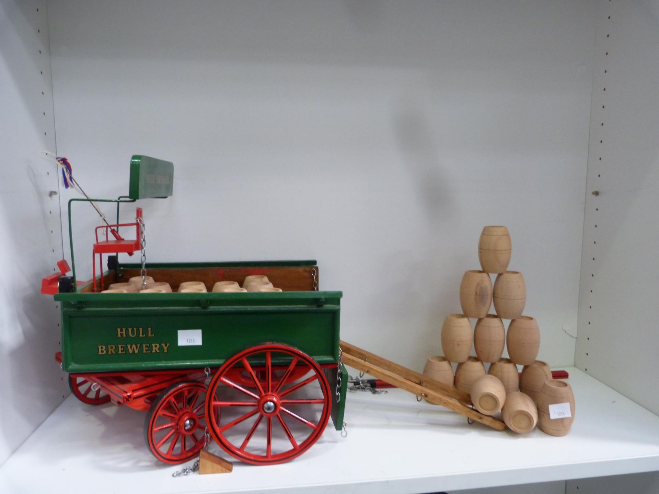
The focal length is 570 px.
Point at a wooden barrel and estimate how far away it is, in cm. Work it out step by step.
Location: (555, 399)
Endpoints: (555, 380), (555, 435)
Apparent size = 435 - 380 = 55 px
True size ≈ 8.6 cm
Depth = focal length * true size / apparent size = 570 * 8.6 / 55 = 89.1 cm
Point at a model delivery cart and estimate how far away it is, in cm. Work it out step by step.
Location: (203, 345)
Endpoints: (58, 264), (340, 417)
Apparent size = sqrt((340 - 58)^2 + (417 - 264)^2) = 321 px
True size ≈ 46.6 cm
Depth = focal length * true size / apparent size = 570 * 46.6 / 321 = 82.7 cm
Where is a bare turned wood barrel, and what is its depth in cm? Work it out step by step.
Location: (494, 249)
Endpoints: (494, 272), (495, 226)
Apparent size = sqrt((495 - 494)^2 + (272 - 226)^2) = 46 px
True size ≈ 7.8 cm
Depth = focal length * true size / apparent size = 570 * 7.8 / 46 = 96.7 cm
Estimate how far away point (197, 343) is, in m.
0.813
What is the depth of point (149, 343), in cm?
80.5
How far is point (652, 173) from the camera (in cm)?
95.7
